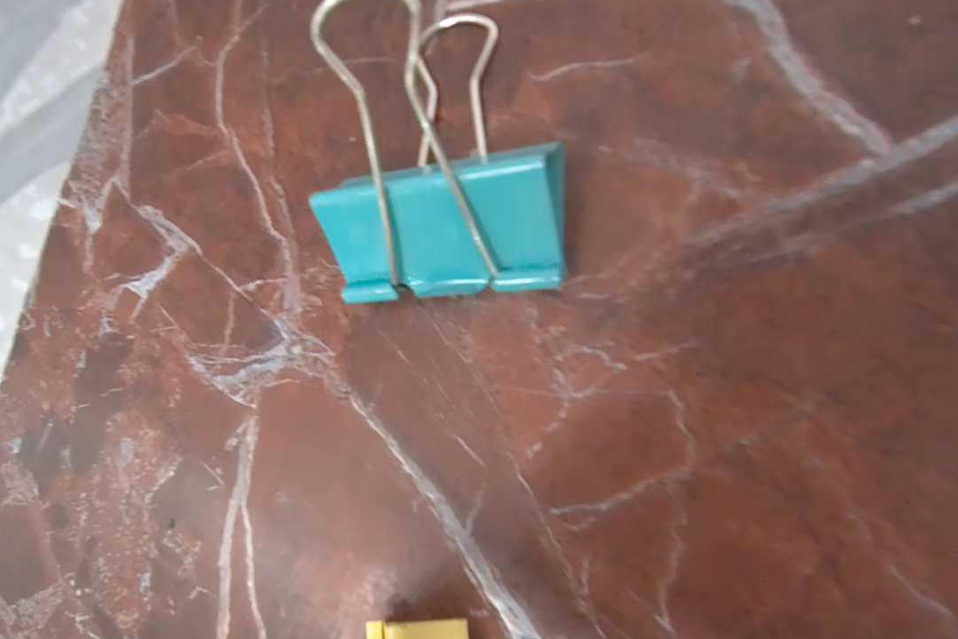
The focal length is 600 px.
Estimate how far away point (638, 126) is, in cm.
12.0
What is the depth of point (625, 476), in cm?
11.9
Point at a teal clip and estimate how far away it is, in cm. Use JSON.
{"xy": [453, 227], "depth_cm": 12.1}
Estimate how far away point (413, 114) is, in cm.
14.2
